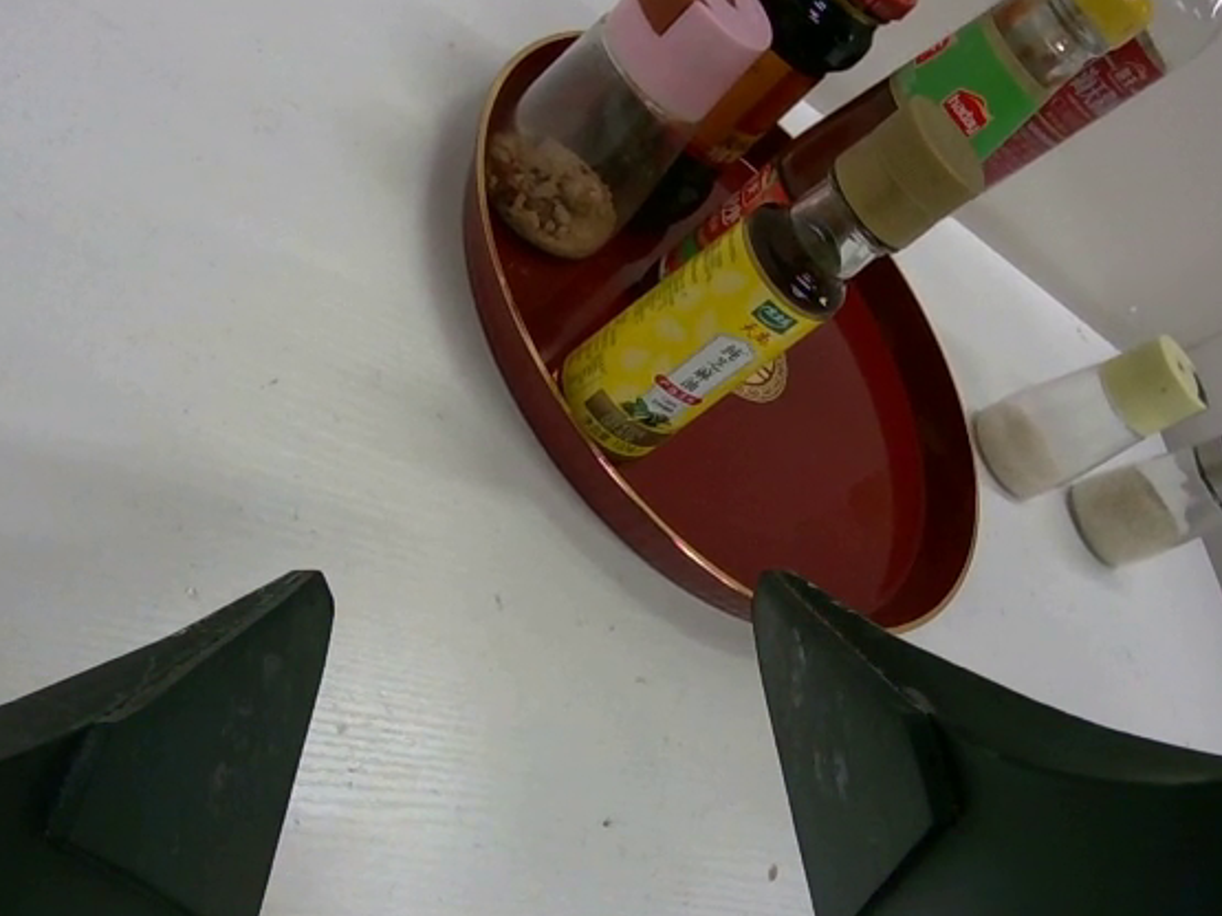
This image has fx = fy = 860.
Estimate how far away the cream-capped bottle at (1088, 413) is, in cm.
48.6
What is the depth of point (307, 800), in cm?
20.8
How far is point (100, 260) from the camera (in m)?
0.23
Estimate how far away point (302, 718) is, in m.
0.14
